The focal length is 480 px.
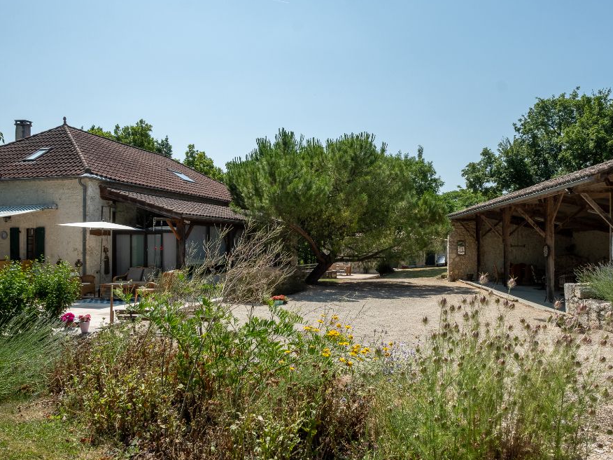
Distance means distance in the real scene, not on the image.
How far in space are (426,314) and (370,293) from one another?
4.52 meters

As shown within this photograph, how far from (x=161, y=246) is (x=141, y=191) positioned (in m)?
2.10

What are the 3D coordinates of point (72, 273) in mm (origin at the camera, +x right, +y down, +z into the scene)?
(-3419, 635, 7121)

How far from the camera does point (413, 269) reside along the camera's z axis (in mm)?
28798

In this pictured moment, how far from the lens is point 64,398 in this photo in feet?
13.8

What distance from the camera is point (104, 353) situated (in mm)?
4378

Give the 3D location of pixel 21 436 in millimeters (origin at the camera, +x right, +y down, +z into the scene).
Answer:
(-2088, 1514, 3579)

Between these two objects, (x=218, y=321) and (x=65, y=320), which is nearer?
(x=218, y=321)

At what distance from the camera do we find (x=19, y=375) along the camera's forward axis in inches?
179

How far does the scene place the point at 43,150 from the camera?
54.7 ft

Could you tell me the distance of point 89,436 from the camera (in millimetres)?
3585

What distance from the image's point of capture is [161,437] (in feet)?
11.1

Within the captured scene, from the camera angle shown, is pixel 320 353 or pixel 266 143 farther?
pixel 266 143

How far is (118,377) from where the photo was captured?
3.88 m

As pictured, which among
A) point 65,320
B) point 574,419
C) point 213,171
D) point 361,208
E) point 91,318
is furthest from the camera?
point 213,171

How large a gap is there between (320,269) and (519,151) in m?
15.7

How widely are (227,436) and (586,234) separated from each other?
1814cm

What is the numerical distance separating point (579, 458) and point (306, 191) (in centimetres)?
1166

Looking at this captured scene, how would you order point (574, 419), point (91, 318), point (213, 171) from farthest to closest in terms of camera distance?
point (213, 171) > point (91, 318) > point (574, 419)

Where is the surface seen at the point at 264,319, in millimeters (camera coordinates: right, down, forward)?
(-291, 631, 3380)

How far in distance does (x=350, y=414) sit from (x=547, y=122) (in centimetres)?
3064

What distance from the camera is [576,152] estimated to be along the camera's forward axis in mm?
23678

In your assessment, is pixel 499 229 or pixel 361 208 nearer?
pixel 361 208
